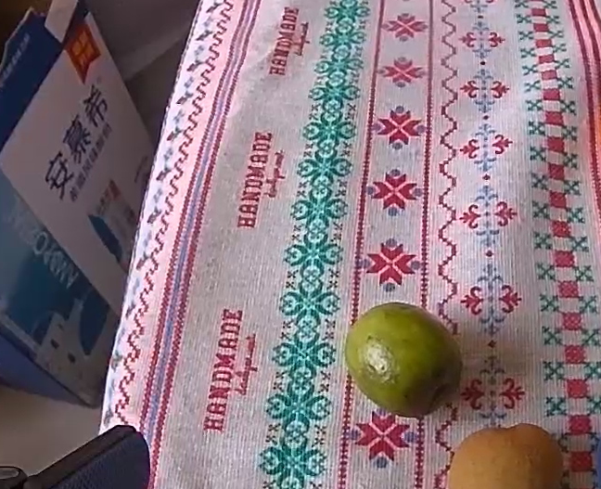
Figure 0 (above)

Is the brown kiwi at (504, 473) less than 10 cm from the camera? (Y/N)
N

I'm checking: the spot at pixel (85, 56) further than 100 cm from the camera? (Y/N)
N

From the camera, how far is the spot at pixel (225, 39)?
About 29.1 cm.

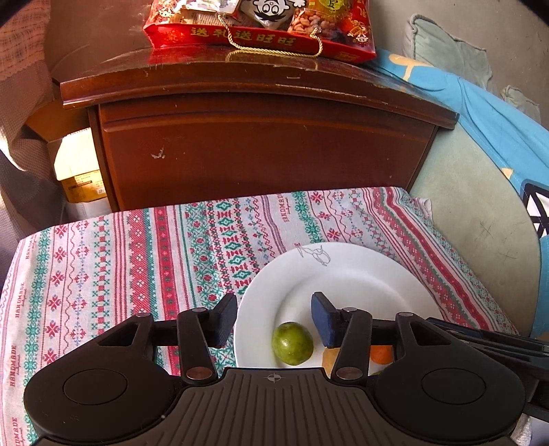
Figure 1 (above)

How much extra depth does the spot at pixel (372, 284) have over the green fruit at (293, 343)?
Looks like 7.2 cm.

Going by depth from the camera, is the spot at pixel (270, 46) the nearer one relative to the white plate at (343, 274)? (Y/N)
N

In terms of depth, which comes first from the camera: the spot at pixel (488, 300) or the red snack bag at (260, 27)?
That would be the spot at pixel (488, 300).

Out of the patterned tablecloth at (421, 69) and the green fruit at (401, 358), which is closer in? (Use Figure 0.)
The green fruit is closer.

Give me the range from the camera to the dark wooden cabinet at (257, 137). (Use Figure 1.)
Roughly 25.6 cm from the viewpoint.

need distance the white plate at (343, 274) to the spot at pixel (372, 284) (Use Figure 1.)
3.4 cm

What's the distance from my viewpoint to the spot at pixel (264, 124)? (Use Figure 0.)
It's roughly 25.8 cm from the lens.

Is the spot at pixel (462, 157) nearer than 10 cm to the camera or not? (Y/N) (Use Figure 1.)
N

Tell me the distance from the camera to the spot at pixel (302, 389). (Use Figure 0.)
Depth: 20.4 cm.

